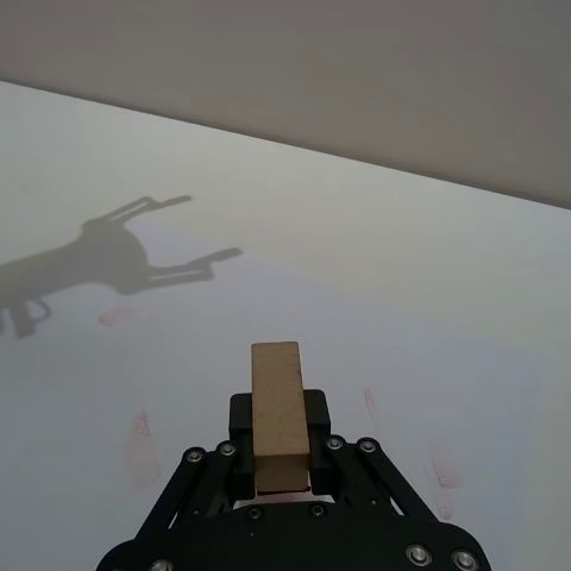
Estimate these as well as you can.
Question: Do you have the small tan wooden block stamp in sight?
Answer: Yes

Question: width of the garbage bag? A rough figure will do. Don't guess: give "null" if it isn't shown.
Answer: null

